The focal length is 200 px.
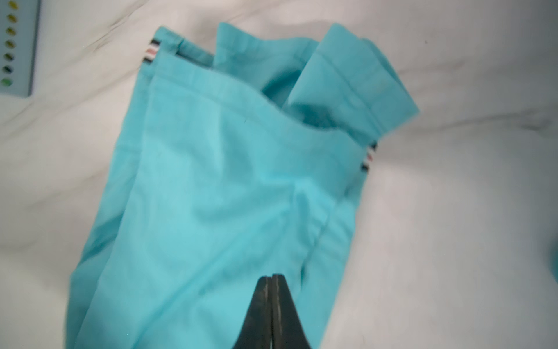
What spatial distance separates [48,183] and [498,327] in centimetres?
51.3

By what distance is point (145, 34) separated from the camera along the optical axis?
22.9 cm

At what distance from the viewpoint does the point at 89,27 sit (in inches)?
9.99

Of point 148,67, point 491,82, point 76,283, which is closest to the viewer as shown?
point 491,82

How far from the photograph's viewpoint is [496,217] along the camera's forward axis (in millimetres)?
144

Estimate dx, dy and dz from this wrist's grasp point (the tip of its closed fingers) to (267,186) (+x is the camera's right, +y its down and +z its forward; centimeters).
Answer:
(-0.6, -4.1, 6.7)

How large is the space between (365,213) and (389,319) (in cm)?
8.4

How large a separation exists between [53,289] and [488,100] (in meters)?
0.527

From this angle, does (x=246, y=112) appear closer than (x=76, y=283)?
Yes

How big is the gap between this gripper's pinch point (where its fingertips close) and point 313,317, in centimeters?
9.6

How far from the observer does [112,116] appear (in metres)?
0.243

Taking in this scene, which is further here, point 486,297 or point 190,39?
point 190,39

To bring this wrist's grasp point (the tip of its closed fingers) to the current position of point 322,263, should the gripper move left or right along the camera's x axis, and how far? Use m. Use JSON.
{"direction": "right", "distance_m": 0.039}

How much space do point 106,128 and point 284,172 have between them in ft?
0.798

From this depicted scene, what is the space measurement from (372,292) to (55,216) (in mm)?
407

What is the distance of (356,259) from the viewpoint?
0.553 feet

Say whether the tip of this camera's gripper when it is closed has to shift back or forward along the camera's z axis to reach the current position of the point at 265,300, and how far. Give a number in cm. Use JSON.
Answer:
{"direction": "back", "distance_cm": 2.0}

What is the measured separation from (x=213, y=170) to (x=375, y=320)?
0.182 metres

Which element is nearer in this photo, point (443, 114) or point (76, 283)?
point (443, 114)

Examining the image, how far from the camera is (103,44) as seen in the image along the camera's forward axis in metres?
0.247

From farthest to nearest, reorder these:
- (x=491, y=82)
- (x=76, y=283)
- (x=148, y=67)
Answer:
(x=76, y=283)
(x=148, y=67)
(x=491, y=82)

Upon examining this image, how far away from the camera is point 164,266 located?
19.1 cm

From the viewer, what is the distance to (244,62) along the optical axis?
7.06 inches

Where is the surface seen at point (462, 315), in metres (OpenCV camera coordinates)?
(0.144, 0.101, 0.149)

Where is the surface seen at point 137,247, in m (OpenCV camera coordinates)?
(-0.138, 0.069, 0.198)

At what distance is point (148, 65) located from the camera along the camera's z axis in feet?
0.599

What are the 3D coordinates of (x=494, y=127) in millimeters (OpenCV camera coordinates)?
(163, -32, 144)
